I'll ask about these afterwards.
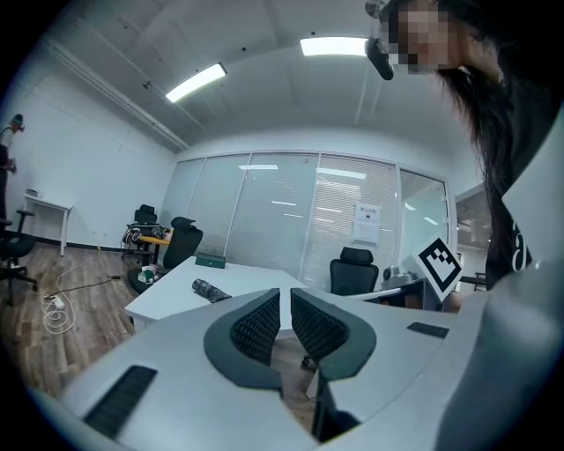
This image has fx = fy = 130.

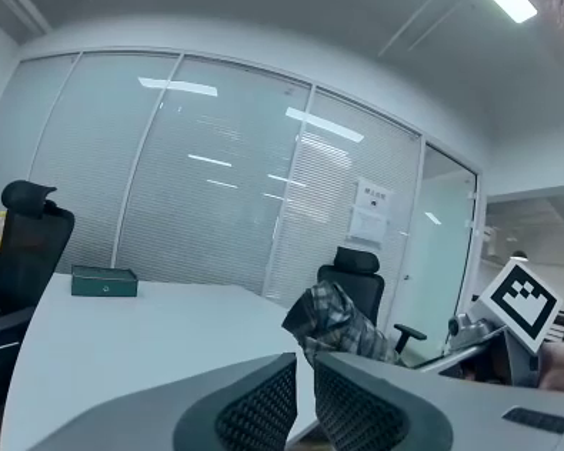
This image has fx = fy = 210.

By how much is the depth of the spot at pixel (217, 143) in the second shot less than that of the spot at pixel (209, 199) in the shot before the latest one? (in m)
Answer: 0.57 m
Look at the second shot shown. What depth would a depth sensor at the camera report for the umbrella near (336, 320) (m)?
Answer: around 0.15 m
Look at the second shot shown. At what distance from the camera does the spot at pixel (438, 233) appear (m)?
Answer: around 1.74 m
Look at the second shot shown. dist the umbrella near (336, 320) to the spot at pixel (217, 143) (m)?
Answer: around 1.54 m
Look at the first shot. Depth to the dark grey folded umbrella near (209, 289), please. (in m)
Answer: around 0.52 m
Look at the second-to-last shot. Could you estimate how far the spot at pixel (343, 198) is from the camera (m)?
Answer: around 1.53 m
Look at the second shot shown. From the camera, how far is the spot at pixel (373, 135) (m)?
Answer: around 1.65 m
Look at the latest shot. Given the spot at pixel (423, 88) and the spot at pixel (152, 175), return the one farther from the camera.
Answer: the spot at pixel (423, 88)
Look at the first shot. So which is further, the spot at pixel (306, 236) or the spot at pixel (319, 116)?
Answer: the spot at pixel (319, 116)
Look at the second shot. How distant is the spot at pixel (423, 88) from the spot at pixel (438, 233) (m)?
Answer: around 1.51 m
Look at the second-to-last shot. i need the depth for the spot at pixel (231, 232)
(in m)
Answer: around 1.82 m
